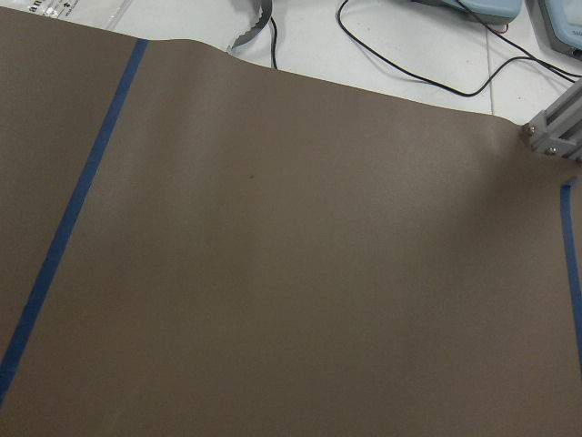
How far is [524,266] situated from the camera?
34.5cm

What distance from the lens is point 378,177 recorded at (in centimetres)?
35.8

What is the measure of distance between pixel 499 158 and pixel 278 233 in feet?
0.722

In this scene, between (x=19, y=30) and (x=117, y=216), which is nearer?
(x=117, y=216)

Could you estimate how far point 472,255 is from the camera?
1.121 ft

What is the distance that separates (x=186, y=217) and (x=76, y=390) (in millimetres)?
132

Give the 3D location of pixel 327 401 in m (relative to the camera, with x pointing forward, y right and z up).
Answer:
(0.279, 0.024, -0.119)

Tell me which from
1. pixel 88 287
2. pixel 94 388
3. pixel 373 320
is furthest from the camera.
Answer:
pixel 373 320

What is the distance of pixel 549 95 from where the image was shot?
0.587 metres

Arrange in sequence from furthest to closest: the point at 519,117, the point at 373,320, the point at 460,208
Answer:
the point at 519,117 → the point at 460,208 → the point at 373,320

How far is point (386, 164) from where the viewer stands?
365 millimetres

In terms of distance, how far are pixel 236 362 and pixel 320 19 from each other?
18.80 inches

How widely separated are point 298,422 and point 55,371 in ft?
0.509

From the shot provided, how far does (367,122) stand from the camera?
0.380 meters

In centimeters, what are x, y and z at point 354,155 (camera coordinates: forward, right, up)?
(36.4, 5.4, 5.7)

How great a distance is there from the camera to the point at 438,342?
30.8 centimetres

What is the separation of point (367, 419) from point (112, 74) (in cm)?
33.4

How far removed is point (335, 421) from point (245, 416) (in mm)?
58

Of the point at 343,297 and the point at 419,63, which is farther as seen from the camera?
the point at 419,63

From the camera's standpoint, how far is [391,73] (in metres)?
0.556

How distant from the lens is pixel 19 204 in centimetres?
30.0

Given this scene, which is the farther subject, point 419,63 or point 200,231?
point 419,63

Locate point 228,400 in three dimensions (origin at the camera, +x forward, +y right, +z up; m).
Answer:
(0.269, -0.040, -0.114)
